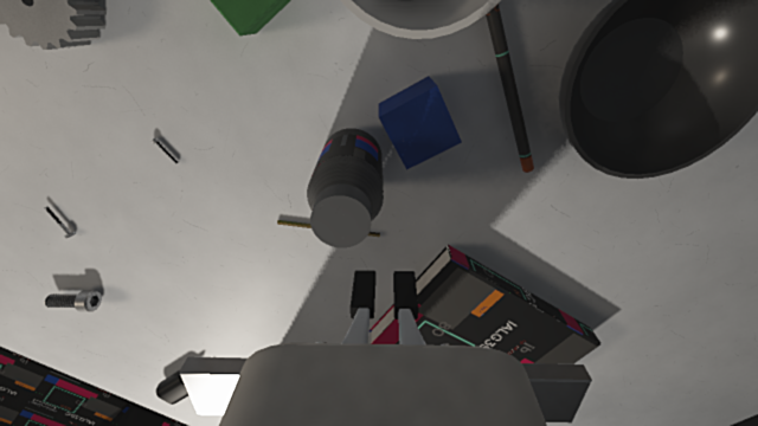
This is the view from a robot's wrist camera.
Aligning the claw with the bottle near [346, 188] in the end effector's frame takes 2 cm left and 3 cm up.
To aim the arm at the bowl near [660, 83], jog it 17 cm right and 6 cm up.
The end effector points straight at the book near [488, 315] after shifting 9 cm right and 12 cm down.
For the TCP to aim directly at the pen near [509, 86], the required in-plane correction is 8 cm right and 6 cm up.
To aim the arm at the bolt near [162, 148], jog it 16 cm left and 2 cm up.
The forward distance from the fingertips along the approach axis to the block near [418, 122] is 8 cm.
